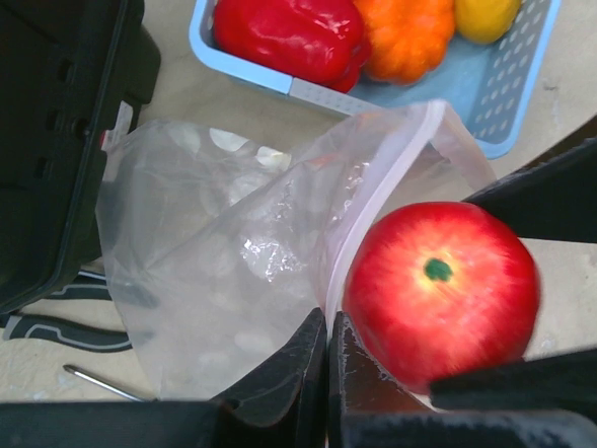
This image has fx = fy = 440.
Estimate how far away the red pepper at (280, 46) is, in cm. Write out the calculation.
True size ≈ 9.2 cm
Opposite edges: (219, 46), (369, 46)
Size in the image = 369 - 219 = 150 px
Depth = focal length * true size / size in the image = 440 * 9.2 / 150 = 27.0 cm
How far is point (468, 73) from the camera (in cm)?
35.2
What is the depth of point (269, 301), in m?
0.31
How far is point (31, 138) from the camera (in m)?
0.20
